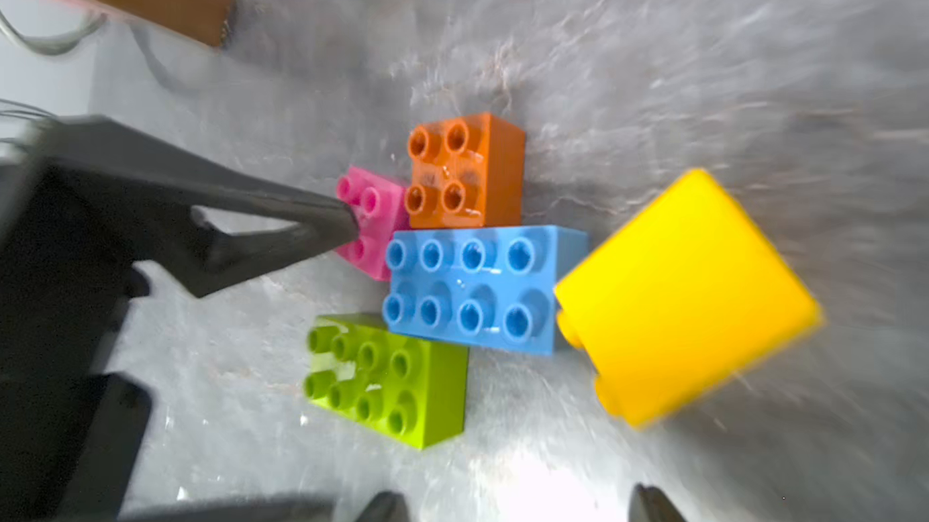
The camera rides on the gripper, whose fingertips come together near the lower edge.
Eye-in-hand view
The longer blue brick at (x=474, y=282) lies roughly 5.5 centimetres from the fingertips.
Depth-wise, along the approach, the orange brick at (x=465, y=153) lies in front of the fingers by 6.6 centimetres.
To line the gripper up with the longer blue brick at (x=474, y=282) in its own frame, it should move 1.3 centimetres to the left and 2.4 centimetres up.
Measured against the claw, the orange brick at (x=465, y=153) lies left.
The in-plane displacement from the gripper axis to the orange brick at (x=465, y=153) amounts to 1.6 centimetres to the left and 5.4 centimetres up.
